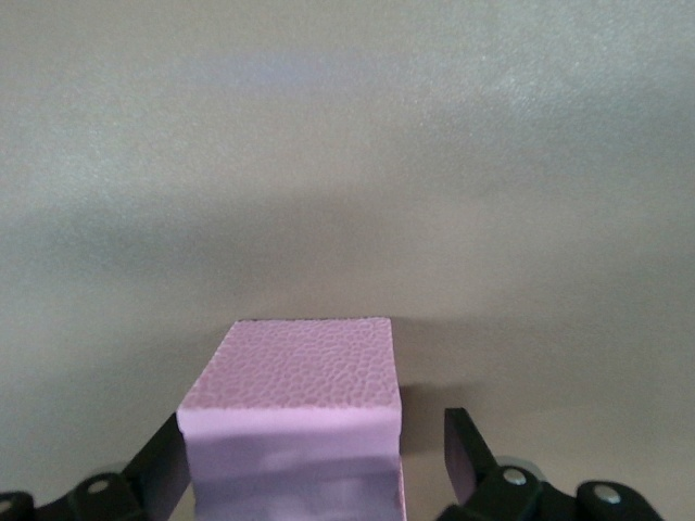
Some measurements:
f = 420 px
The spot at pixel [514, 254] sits 15.3 cm from the camera.
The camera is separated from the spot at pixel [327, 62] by 13.9 cm.
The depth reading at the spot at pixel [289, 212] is 15.2 cm.
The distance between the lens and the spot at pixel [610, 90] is 13.8 cm.
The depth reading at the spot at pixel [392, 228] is 15.3 cm.
